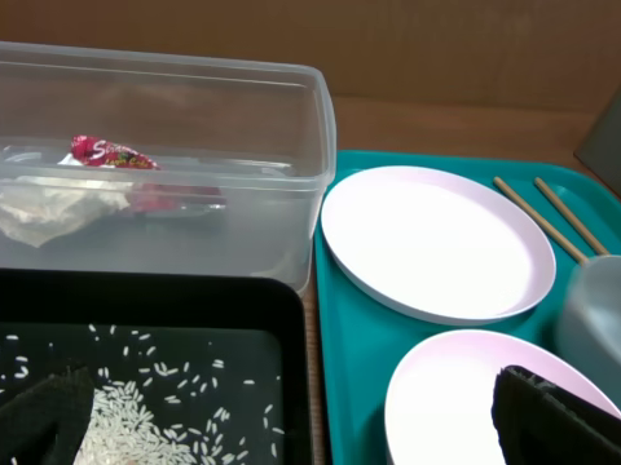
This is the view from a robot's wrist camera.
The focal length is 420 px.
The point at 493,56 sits 23 inches from the camera.
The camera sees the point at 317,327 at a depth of 11 inches.
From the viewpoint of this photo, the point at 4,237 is 11 inches away.
